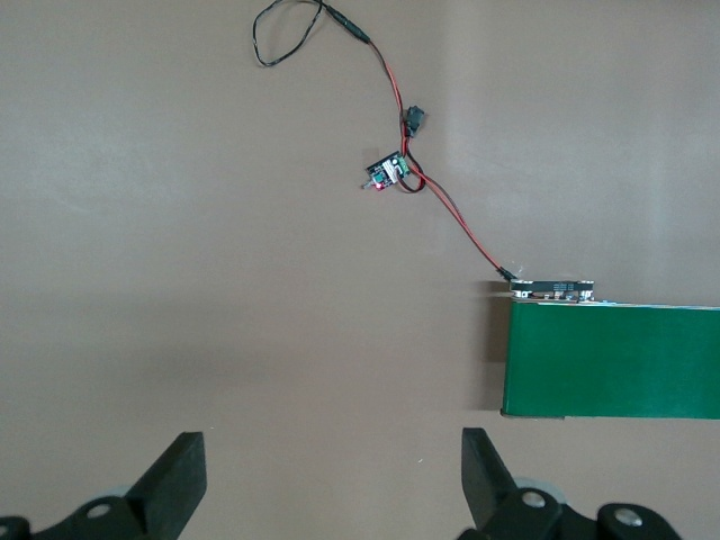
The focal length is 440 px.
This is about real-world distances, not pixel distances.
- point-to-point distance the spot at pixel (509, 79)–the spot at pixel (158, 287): 555 mm
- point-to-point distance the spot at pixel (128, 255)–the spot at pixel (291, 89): 314 mm
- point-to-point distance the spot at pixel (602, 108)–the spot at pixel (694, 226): 217 mm
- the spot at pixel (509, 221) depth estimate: 605 mm
